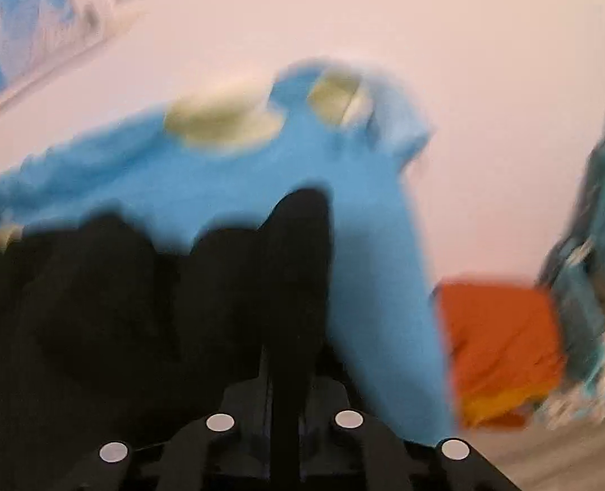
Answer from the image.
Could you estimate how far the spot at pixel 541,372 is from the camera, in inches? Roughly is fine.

It's about 19 in away.

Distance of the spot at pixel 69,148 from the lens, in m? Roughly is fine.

Approximately 0.35 m.

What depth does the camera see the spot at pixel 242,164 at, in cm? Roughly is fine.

That's 32 cm.

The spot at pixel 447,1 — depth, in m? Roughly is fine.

0.26 m, roughly.

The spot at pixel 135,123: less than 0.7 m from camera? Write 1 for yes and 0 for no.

1

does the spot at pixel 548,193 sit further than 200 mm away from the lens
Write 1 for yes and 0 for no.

1

